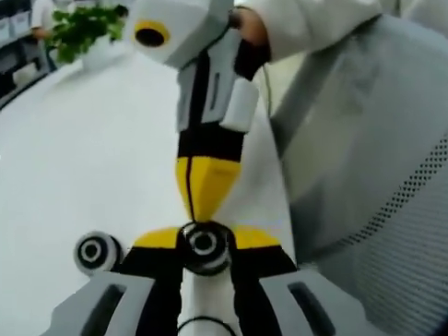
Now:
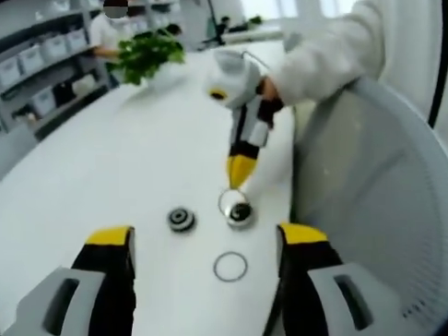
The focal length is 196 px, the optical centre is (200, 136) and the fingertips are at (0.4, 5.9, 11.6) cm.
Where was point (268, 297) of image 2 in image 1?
out of view
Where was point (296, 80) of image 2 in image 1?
[293, 11]
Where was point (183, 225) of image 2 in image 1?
[102, 270]
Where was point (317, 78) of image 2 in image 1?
[324, 10]
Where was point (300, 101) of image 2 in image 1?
[296, 50]
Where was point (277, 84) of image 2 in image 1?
[264, 16]
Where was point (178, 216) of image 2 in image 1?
[91, 252]
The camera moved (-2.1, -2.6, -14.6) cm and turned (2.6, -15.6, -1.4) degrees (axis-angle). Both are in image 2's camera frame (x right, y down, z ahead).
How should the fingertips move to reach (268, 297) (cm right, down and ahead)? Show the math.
Match in image 1: out of view, so can't triangulate
Depth: about 16.2 cm
Right of the camera: about 8.0 cm
Down from the camera: about 18.9 cm
Offset = (right, down, depth) - fingertips = (8.0, 18.9, 16.2) - (0.4, 5.9, 11.6) = (7.6, 13.0, 4.6) cm
Is that point where the fingertips would close? no
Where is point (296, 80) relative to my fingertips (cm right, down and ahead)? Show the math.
Match in image 1: (293, 11)
Lens distortion: too large to triangulate
Depth: about 26.4 cm
Right of the camera: about 14.5 cm
Down from the camera: about -8.5 cm
Offset = (right, down, depth) - fingertips = (14.5, -8.5, 26.4) - (0.4, 5.9, 11.6) = (14.1, -14.4, 14.8) cm
Is that point where the fingertips would close? no
